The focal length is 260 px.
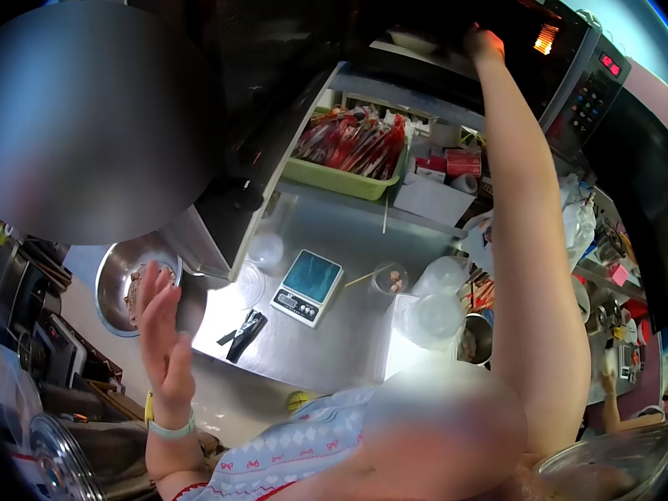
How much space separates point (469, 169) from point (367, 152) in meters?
0.261

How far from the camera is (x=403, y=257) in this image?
0.915 m

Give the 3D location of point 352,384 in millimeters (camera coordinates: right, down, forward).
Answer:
(49, 380, 660)

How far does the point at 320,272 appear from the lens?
2.540 feet

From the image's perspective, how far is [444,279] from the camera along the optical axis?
599mm

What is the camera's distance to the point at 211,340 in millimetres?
671

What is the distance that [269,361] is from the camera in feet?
2.193

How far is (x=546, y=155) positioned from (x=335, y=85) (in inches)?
13.23

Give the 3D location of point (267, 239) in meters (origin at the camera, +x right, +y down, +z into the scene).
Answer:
(-0.218, -0.036, 0.817)

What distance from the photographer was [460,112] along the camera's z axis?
359 millimetres

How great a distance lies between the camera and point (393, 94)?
14.35 inches

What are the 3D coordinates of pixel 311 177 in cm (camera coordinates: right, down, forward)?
(-5.7, -18.1, 61.9)

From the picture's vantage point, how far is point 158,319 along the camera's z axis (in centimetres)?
19.0

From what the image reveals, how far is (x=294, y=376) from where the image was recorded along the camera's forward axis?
2.129 feet
